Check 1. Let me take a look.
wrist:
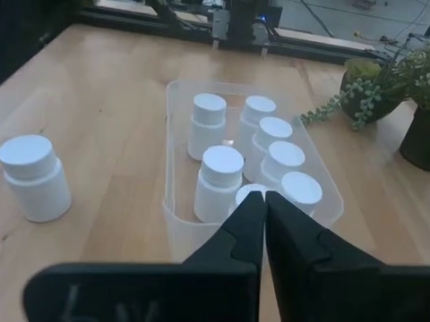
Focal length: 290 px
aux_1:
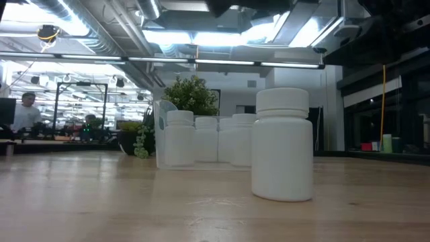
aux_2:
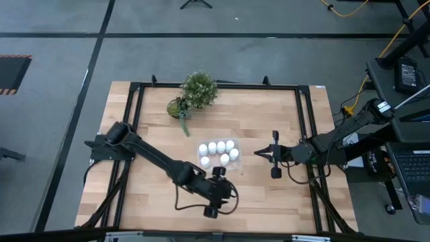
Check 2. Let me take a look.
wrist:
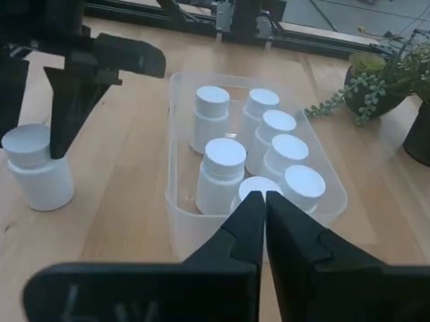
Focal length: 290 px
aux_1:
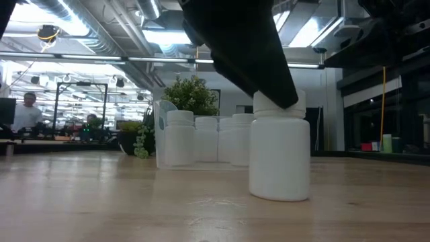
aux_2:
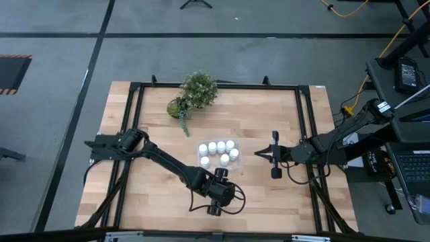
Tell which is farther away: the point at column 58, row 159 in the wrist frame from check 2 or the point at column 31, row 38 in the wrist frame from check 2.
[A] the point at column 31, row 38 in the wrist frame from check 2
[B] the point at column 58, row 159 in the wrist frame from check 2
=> B
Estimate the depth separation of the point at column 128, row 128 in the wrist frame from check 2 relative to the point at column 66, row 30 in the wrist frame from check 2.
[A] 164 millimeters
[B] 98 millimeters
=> A
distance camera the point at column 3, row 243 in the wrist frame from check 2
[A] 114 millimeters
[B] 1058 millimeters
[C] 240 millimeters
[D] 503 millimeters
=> C
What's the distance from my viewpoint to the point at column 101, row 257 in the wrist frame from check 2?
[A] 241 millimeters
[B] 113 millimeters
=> A
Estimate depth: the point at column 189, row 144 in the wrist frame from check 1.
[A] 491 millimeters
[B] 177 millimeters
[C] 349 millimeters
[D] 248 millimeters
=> C
